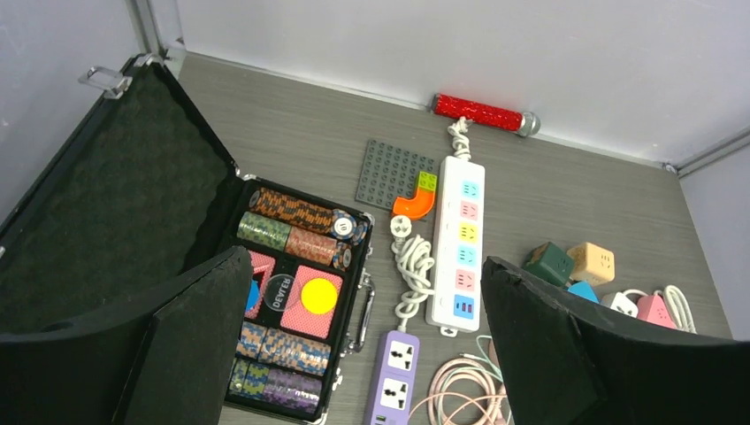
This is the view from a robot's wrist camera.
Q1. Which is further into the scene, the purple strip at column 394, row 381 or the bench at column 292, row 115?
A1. bench

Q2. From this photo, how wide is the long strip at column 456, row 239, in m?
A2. 0.087

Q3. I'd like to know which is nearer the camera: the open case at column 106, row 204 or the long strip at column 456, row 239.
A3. open case

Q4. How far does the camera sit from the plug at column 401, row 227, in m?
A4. 0.591

